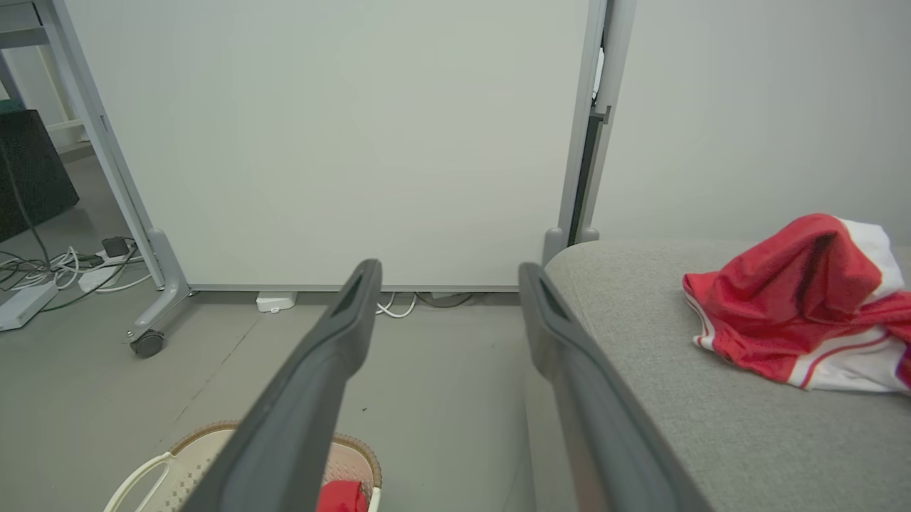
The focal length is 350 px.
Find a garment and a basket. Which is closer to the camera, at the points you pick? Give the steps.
Garment: at (801, 306), depth ≈ 25.6 cm
Basket: at (352, 464), depth ≈ 45.0 cm
Depths: 25.6 < 45.0
Closer to the camera: garment
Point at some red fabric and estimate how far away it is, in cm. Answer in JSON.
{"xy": [339, 491], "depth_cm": 45.1}
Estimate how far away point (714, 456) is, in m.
0.222
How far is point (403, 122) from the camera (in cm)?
67.5
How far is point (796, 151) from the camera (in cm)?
66.6
